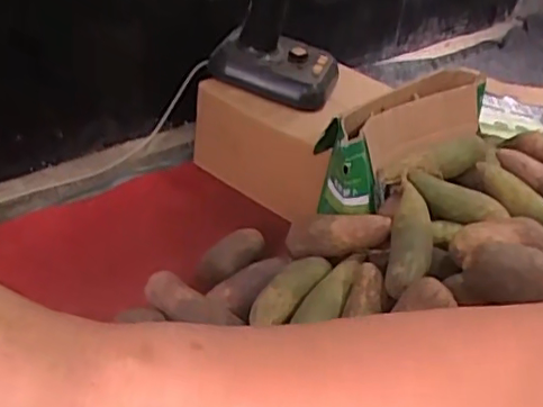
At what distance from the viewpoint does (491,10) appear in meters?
2.260

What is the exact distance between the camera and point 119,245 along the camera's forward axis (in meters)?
1.110

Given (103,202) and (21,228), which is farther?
(103,202)

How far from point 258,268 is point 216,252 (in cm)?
11.3

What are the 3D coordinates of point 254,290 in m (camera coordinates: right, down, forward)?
(-0.024, 0.123, 0.910)

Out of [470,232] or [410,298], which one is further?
[470,232]

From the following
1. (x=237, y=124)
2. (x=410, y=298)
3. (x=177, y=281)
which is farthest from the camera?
(x=237, y=124)

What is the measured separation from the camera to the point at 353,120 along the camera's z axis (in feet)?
3.405

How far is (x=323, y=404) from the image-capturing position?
0.234 meters

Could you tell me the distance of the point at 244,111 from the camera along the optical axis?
46.97 inches

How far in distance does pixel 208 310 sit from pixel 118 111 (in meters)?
0.550

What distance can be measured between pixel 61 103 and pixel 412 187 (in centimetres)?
64.6

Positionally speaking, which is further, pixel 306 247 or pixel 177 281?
pixel 306 247

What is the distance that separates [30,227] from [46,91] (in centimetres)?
25.8

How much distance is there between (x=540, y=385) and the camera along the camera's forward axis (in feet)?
0.772

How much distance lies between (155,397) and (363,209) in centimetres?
82.0

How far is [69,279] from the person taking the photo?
103.7 centimetres

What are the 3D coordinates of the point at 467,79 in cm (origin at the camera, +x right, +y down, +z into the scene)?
(37.8, -24.0, 124.7)

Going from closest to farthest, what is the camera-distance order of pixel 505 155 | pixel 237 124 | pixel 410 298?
pixel 410 298
pixel 505 155
pixel 237 124

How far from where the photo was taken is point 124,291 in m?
1.076

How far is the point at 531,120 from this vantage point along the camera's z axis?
1.380 metres

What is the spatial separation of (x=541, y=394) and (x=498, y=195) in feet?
2.758

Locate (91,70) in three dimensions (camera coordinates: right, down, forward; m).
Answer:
(-0.336, -0.249, 1.196)
